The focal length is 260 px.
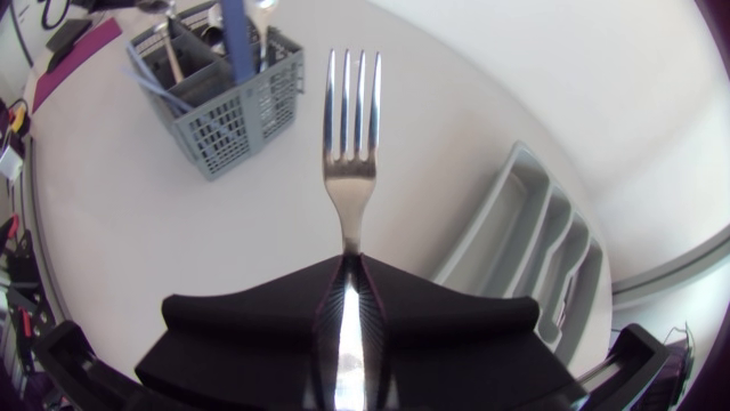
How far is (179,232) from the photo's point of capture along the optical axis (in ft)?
0.788

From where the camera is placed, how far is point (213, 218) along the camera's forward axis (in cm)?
25.7

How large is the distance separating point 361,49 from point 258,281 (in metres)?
0.431

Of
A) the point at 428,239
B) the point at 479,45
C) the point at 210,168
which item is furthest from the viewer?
the point at 479,45

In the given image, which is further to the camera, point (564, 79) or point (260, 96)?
point (564, 79)

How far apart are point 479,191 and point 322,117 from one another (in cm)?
25.2

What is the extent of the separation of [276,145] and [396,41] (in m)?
0.370

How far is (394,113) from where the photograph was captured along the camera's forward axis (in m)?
0.382

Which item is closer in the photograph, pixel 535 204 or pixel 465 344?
pixel 465 344

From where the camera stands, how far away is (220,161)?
258 mm

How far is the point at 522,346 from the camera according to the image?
35 millimetres

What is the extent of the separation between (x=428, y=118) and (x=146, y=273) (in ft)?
1.471

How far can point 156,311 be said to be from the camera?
0.196 meters

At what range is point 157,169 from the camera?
26.3 centimetres

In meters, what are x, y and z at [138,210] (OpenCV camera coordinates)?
(-0.263, 0.022, 0.235)

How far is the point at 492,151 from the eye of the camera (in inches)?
15.74

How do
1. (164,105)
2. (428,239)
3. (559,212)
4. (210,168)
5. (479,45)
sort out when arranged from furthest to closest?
(479,45) > (559,212) > (428,239) > (210,168) > (164,105)

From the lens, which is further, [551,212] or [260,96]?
[551,212]

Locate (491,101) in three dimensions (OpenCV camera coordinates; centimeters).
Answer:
(28.9, -19.4, 47.2)

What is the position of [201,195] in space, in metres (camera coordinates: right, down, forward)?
(-0.178, 0.004, 0.264)

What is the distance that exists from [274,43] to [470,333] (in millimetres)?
307

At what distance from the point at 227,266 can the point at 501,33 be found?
663mm

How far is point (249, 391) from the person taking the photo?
0.029m
